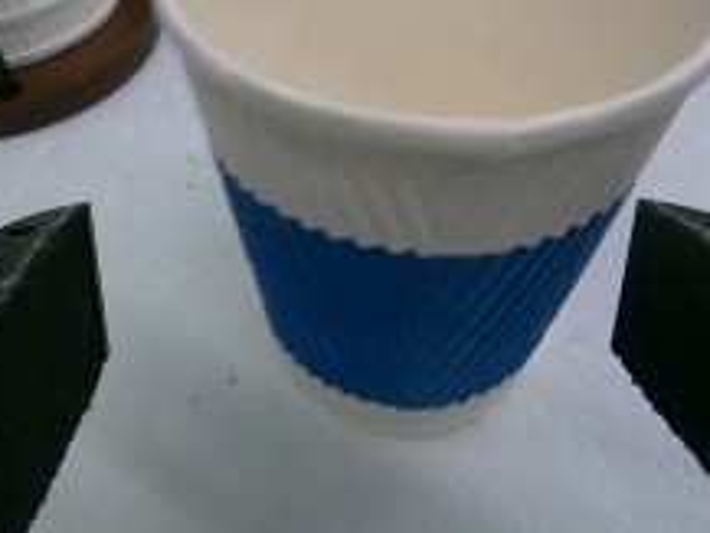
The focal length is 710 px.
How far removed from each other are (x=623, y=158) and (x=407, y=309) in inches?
1.41

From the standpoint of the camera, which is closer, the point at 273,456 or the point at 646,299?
the point at 646,299

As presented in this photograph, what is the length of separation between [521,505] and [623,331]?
0.047 meters

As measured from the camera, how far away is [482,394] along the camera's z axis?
0.138 metres

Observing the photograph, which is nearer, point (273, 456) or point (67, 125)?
point (273, 456)

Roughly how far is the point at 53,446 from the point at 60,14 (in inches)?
6.44

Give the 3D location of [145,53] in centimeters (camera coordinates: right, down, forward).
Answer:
(-6.9, -6.9, 22.9)

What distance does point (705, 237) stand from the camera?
0.306 ft

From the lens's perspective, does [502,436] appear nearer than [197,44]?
No

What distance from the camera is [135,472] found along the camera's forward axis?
0.142 meters

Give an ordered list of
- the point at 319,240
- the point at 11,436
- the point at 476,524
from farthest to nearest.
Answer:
the point at 476,524 > the point at 319,240 > the point at 11,436

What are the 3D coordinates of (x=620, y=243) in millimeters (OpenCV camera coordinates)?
(66, -6, 183)

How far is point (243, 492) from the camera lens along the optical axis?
14.0 centimetres

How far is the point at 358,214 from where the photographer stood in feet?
0.299

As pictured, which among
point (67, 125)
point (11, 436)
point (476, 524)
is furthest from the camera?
point (67, 125)

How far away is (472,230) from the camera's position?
9.2cm

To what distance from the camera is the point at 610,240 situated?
18.4 centimetres

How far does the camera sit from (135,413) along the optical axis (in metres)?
0.150

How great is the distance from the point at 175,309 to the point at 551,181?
106 millimetres

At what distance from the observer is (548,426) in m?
0.151

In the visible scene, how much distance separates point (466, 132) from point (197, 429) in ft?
0.318

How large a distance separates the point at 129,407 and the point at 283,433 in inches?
1.36

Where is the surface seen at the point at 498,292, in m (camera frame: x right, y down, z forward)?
(0.021, 0.004, 0.105)
